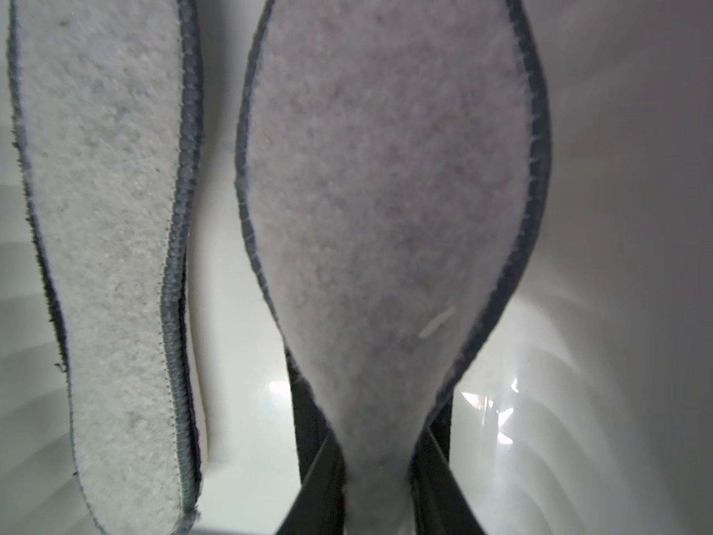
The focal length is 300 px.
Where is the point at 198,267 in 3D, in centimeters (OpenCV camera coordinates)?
(-6.4, 0.0, 12.7)

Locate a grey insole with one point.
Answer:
[388, 186]

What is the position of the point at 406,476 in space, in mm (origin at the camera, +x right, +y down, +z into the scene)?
(12, 46, 69)

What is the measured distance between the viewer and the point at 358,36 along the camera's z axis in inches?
2.55

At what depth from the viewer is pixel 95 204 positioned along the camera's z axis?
0.392ft

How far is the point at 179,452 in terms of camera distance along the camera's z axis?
13.7cm

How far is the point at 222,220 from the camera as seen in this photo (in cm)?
12.1

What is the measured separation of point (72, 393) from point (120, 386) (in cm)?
2.9

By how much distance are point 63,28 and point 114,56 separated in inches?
0.79

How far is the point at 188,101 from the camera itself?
0.333ft

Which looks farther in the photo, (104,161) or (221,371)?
(221,371)

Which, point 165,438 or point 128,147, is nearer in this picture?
point 128,147

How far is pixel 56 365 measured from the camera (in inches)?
5.84

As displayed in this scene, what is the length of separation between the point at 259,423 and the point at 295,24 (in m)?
0.146

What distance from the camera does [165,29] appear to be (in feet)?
0.320

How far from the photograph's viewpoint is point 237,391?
14.2 cm

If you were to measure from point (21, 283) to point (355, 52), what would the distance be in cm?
16.8

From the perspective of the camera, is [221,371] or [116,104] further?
[221,371]
